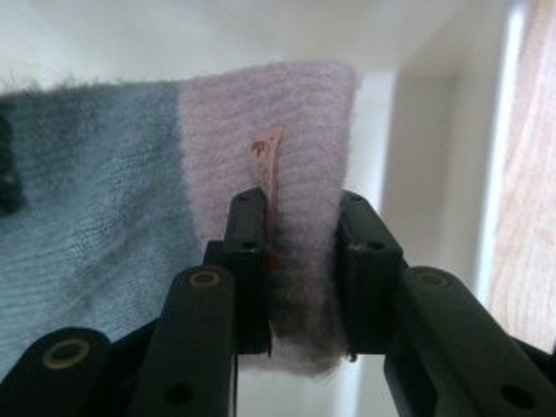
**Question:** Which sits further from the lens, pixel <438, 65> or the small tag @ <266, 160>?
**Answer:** pixel <438, 65>

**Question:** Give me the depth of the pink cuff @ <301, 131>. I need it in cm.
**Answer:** around 10.2 centimeters

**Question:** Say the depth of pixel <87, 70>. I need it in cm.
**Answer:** around 24.7 centimeters

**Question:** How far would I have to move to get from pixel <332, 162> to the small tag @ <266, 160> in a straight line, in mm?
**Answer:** around 18 millimeters

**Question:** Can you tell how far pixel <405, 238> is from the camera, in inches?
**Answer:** around 7.3 inches

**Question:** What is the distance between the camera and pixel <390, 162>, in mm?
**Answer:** around 187 millimeters

